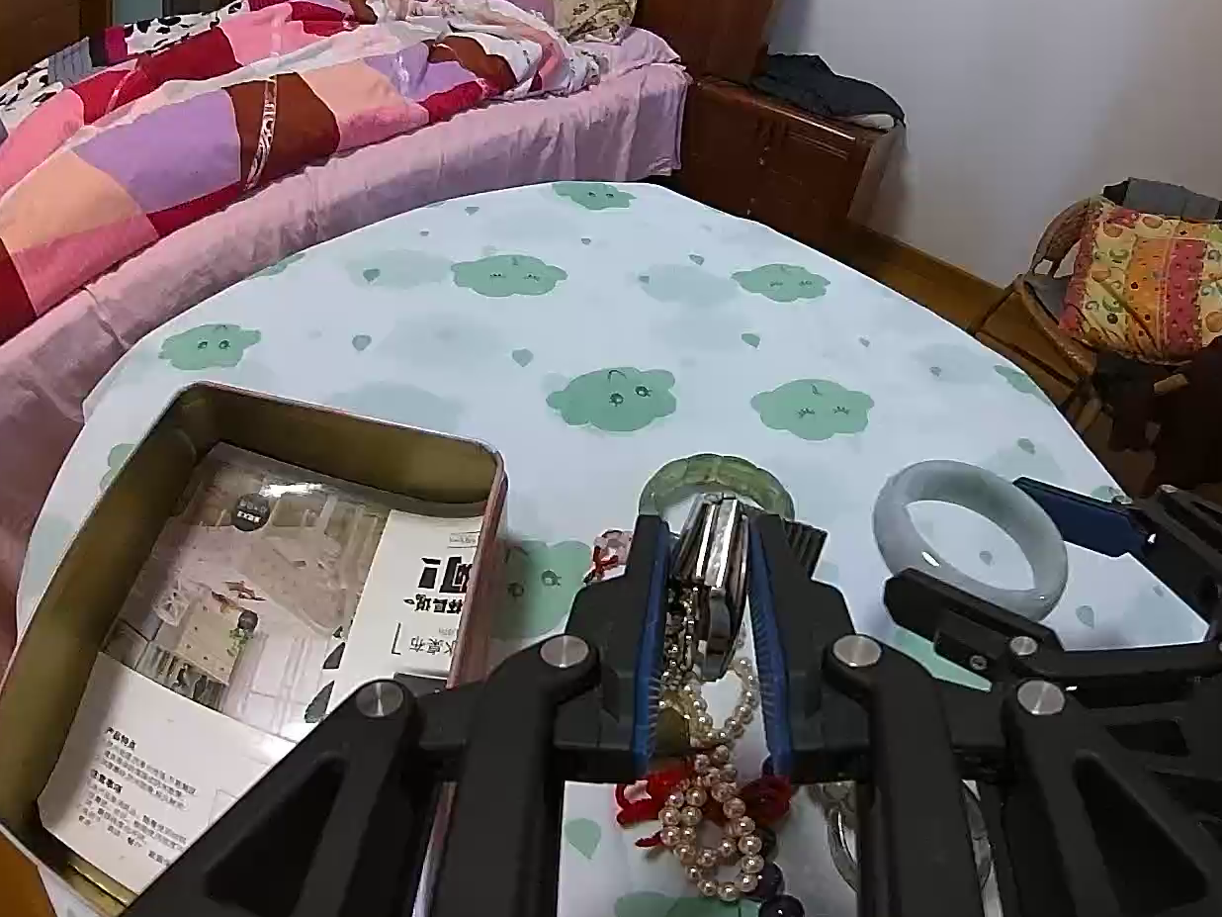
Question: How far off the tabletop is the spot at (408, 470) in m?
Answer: It's 0.019 m up.

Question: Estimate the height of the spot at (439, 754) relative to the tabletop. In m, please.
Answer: Its height is 0.129 m.

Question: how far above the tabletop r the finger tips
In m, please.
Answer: I'd estimate 0.100 m.

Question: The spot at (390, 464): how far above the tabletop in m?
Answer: Its height is 0.020 m.

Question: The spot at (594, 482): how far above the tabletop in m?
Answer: It's 0.000 m up.

